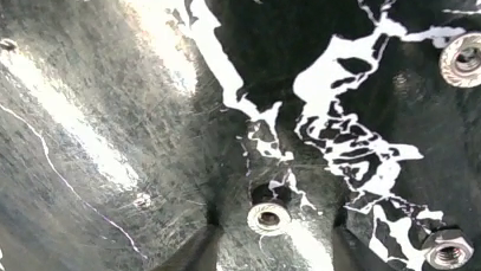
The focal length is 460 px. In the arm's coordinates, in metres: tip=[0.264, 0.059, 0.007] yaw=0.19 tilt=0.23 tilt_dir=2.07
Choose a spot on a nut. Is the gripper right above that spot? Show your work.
Nut: at (446, 249)
Where the gripper would land: (273, 236)
Offset right in the picture ≈ 0.056 m
Offset up in the picture ≈ -0.004 m
Picture right, in the arm's axes = (cos(yaw), sin(yaw)) = (cos(0.19), sin(0.19)) = (0.982, 0.189)
Picture up, in the arm's axes = (-sin(yaw), cos(yaw)) = (-0.189, 0.982)
Move = offset right * picture right + offset up * picture up = 0.056 * (0.982, 0.189) + (-0.004) * (-0.189, 0.982) = (0.056, 0.007) m
Target = tip + move = (0.264, 0.059) + (0.056, 0.007) = (0.320, 0.066) m
Distance to move = sqrt(0.056^2 + 0.007^2) = 0.056 m
Lined up (within 0.02 m)? 0.056 >= 0.02, so no
